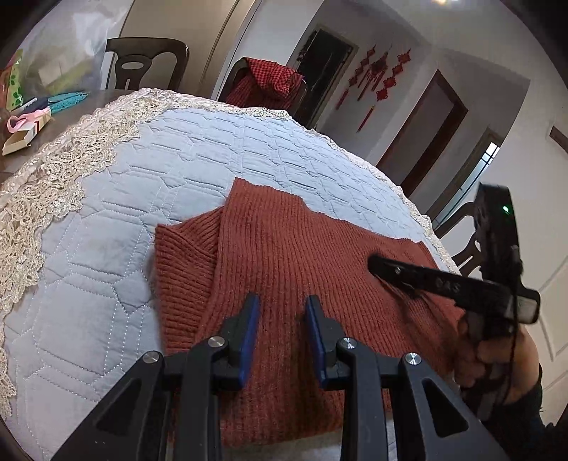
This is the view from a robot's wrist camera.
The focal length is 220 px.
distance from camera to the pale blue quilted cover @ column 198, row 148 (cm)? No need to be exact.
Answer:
approximately 25cm
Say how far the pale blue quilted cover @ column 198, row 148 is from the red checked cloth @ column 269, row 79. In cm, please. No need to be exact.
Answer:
approximately 83cm
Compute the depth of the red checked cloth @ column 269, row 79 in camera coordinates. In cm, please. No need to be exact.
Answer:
approximately 79cm
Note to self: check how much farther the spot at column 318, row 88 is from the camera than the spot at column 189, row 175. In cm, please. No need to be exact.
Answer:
approximately 283cm
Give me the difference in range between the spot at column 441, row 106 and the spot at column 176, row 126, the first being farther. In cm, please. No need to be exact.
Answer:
approximately 163cm
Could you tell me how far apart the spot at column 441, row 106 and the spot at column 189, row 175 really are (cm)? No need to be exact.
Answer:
approximately 336cm
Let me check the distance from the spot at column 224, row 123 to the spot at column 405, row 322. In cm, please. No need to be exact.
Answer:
approximately 40cm
